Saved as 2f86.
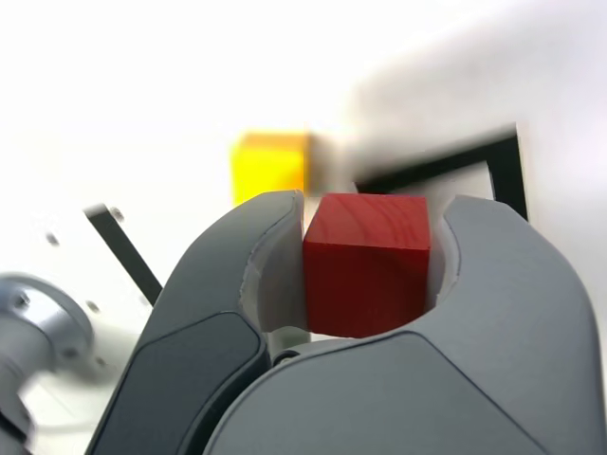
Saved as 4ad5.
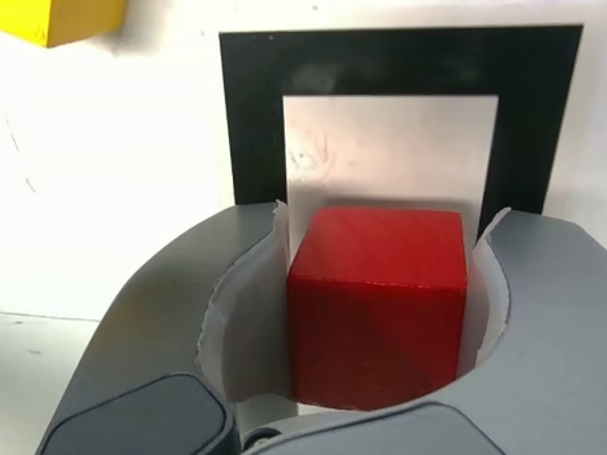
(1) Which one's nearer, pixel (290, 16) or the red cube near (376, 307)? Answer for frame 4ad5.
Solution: the red cube near (376, 307)
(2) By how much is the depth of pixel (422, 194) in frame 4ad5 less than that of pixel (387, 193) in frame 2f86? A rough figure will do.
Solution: 72 mm
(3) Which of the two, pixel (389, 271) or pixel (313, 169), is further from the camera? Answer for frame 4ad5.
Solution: pixel (313, 169)
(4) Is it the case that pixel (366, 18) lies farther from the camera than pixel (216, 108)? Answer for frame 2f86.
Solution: no
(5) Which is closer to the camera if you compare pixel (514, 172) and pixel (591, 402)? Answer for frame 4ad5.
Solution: pixel (591, 402)
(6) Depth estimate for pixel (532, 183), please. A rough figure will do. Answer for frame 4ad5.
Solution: 159 mm
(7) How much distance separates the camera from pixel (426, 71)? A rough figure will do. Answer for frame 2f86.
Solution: 202 mm
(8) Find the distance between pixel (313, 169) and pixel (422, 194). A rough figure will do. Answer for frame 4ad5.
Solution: 35 mm
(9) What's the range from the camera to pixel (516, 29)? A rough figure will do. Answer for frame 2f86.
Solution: 188 mm
